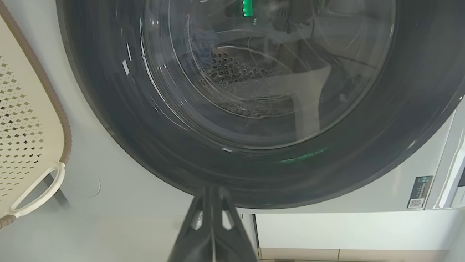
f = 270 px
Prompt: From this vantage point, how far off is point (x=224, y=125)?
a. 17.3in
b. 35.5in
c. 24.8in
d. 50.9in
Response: a

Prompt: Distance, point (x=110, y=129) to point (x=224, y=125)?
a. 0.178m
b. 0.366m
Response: a

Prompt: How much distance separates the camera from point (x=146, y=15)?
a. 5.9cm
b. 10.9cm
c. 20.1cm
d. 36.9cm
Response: d

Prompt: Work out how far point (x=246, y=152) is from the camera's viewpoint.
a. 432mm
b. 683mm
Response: a

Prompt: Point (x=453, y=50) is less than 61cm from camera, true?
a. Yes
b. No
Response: a

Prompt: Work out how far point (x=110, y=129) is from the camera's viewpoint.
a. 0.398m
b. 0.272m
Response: a

